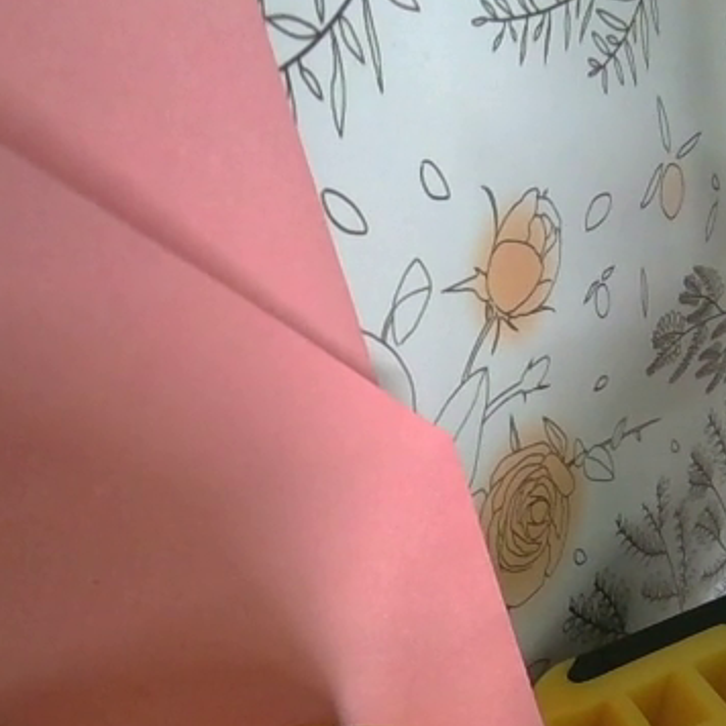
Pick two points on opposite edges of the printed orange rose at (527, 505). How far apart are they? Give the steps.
True size ≈ 2.6 cm
Opposite edges: (512, 607), (537, 443)
Size in the image = √((537 − 512)² + (607 − 443)²) = 166 px
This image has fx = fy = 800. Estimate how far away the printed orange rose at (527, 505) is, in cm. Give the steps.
Depth = focal length × true size / size in the image = 800 × 2.6 / 166 = 12.5 cm
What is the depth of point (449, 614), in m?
0.107
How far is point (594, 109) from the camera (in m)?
0.116
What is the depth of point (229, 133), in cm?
7.4
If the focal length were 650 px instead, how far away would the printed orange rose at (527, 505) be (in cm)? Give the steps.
Depth = focal length × true size / size in the image = 650 × 2.6 / 166 = 10.2 cm
